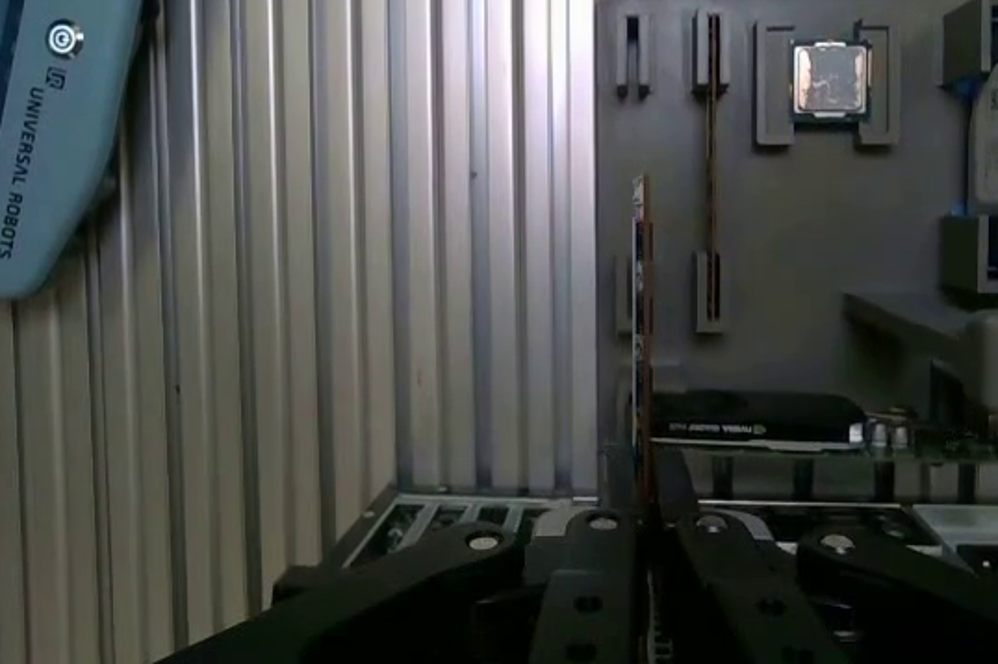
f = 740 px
How far is the slatted table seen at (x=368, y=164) to the graphics card seen at (x=765, y=423) (millimeters)?
=> 219 millimeters
For this image, determine the depth of the graphics card. [millimeters]
=> 277 millimeters
In the actual world, the square silver processor chip seen at (x=831, y=78) is how far from the teach pendant seen at (x=62, y=51) (millimeters)?
=> 342 millimeters
i need the depth for the teach pendant
[millimeters]
=> 321 millimeters
Jaw opening for the square silver processor chip (millimeters)?
=> 33 millimeters
From where this photo was taken, how far away is the slatted table (millimeters)?
=> 356 millimeters
What's the z-distance of the square silver processor chip from the camera (millimeters)?
=> 327 millimeters
